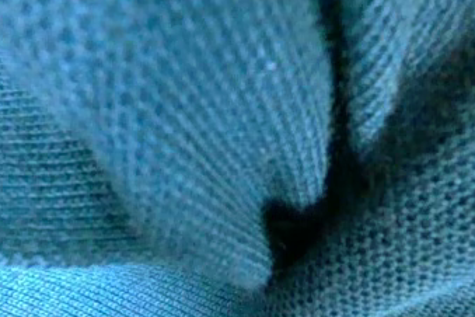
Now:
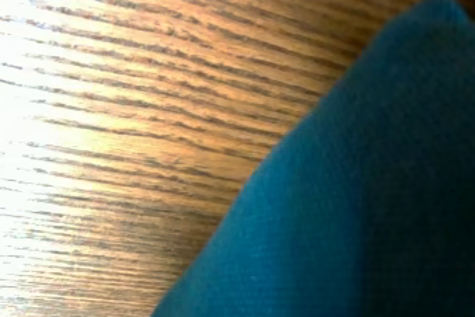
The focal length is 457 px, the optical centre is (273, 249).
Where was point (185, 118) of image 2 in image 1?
out of view
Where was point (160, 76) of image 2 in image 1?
out of view
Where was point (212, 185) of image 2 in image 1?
out of view
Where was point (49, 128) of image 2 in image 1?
out of view
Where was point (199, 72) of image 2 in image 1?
out of view
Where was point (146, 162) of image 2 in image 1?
out of view
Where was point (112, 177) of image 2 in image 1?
out of view
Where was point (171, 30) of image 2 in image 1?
out of view
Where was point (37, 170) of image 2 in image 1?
out of view
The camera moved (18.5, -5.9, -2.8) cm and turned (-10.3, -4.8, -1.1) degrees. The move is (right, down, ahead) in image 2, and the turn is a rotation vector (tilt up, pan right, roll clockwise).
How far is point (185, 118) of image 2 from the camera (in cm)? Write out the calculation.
Match in image 1: out of view, so can't triangulate
Depth ≈ 9.3 cm
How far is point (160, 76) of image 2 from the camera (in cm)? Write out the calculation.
Match in image 1: out of view, so can't triangulate
Depth ≈ 8.7 cm
